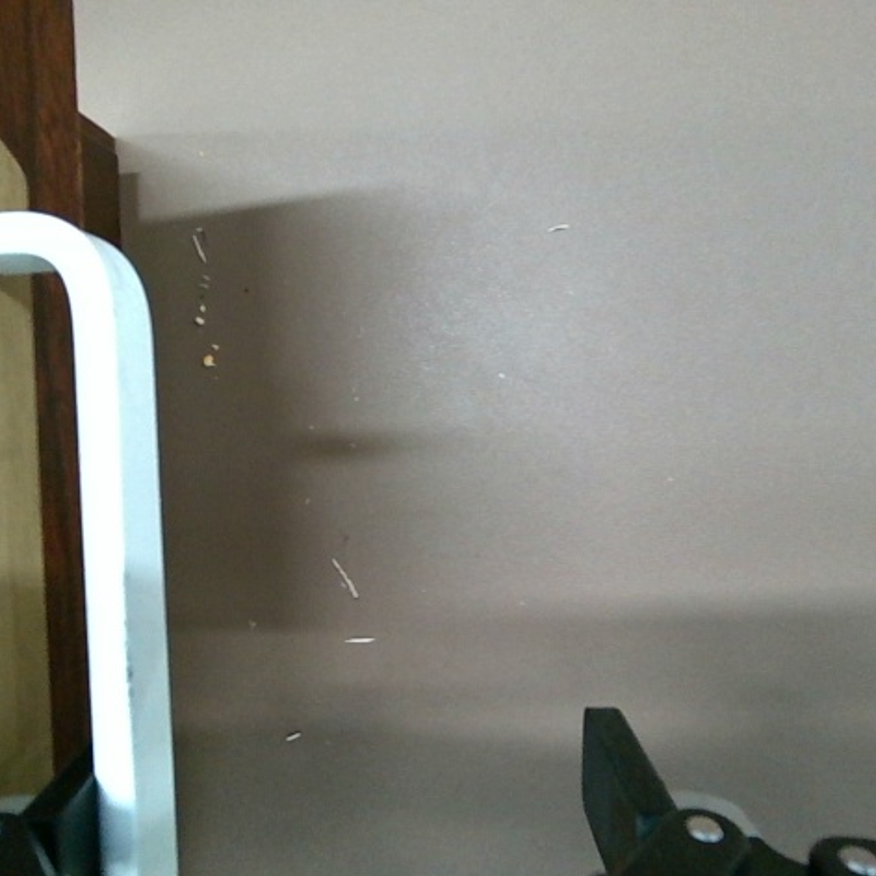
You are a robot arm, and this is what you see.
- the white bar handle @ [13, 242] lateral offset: 60 mm to the left
